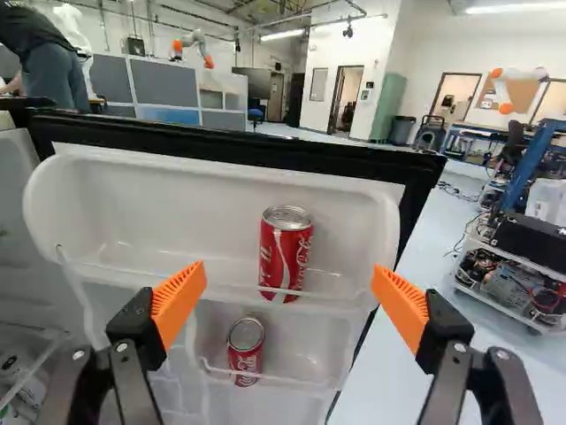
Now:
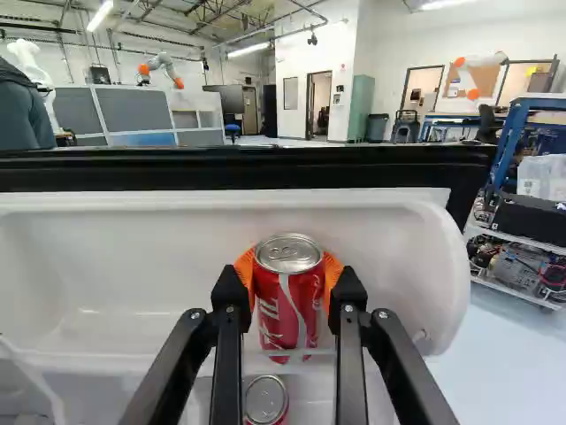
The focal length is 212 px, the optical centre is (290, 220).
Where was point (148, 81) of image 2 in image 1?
[180, 58]
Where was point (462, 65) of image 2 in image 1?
[498, 77]
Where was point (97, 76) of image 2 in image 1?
[133, 47]
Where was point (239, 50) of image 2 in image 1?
[272, 35]
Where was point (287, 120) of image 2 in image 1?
[311, 112]
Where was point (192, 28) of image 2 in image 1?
[229, 7]
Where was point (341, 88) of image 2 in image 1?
[371, 84]
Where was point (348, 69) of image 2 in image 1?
[381, 66]
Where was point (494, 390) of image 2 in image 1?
hidden
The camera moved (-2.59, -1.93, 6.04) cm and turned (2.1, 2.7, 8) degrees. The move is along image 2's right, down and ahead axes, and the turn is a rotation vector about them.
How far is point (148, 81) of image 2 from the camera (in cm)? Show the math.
Same point in image 1: (180, 58)
Lens distortion: small
Without the rotation = (180, 58) rotated by (-2.1, -2.7, -8) degrees = (149, 83)
Parallax in y = 83 - 81 = 2 px, too small to triangulate
Depth by eye ≈ 301.0 cm
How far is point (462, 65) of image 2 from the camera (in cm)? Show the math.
Same point in image 1: (498, 77)
Lens distortion: too large to triangulate
Depth by eye ≈ 359.1 cm
